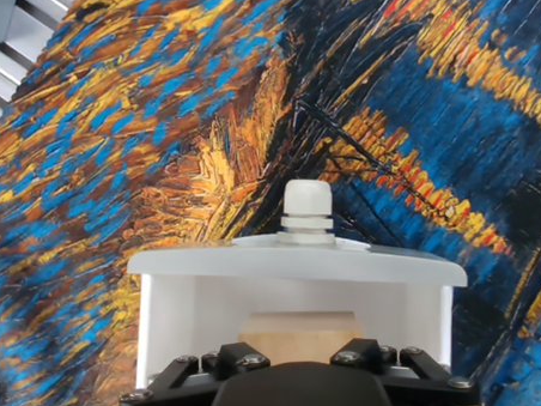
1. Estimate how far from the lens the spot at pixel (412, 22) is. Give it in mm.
Estimated at 450 mm.
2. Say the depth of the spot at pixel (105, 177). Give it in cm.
The depth is 47.5 cm.
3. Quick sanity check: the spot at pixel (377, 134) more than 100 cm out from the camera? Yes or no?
No
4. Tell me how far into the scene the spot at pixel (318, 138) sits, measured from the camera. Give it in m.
The camera is 0.458 m from the spot at pixel (318, 138).
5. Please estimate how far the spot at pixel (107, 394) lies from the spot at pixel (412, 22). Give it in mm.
About 407 mm, straight-line.
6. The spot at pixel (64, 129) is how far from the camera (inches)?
Its depth is about 18.9 in.
